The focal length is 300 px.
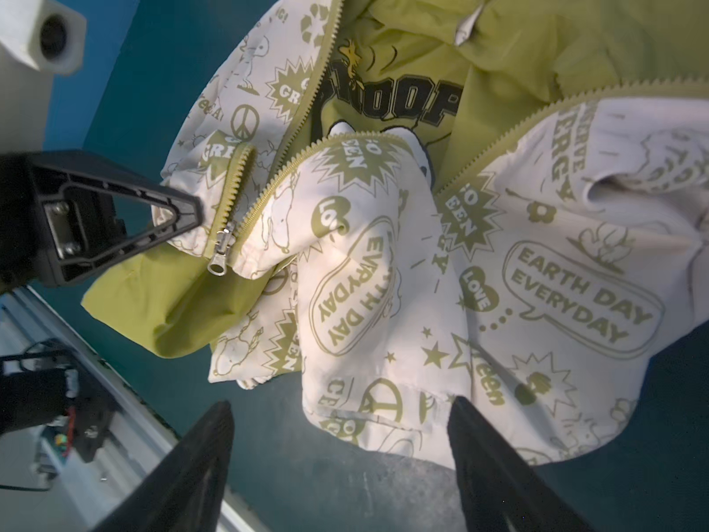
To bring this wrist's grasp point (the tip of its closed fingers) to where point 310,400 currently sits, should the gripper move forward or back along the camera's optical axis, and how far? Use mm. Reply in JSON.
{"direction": "forward", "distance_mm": 81}

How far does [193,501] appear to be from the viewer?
0.082 metres

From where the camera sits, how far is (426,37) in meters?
0.267

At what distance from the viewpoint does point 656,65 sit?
15.2cm

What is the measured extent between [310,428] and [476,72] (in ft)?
1.003

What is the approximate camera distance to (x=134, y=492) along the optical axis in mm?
66

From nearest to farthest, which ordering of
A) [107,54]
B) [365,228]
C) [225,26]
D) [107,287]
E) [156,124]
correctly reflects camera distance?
[365,228] < [107,287] < [225,26] < [156,124] < [107,54]

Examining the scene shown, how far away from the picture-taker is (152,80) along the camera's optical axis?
466mm

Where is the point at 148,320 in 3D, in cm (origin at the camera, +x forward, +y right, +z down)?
(19.7, -14.2, 3.5)

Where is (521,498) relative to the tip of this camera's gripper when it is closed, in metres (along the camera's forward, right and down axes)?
(-0.034, 0.040, -0.003)

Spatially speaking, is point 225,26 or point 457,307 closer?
point 457,307

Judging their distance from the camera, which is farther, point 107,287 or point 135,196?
point 107,287

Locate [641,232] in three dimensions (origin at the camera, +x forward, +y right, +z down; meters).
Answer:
(0.159, 0.142, -0.016)

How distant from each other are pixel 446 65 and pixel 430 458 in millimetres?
284

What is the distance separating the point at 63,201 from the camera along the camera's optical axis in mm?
144

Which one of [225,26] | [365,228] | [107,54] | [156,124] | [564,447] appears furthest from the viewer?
[107,54]

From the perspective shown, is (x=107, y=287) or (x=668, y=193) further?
(x=107, y=287)

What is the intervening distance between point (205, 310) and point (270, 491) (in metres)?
0.169

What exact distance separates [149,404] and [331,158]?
1.225ft

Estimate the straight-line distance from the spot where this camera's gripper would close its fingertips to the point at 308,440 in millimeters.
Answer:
197

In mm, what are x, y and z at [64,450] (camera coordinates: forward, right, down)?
(392, -395, 235)

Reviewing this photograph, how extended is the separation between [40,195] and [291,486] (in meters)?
0.266

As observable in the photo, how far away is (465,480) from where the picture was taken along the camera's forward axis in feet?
0.277

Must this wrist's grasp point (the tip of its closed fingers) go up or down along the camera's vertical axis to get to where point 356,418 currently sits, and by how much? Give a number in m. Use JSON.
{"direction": "down", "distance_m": 0.044}

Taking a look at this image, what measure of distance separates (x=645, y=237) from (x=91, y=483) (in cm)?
57.9

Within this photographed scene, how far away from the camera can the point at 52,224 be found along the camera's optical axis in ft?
0.468

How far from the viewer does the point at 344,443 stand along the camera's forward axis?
0.834ft
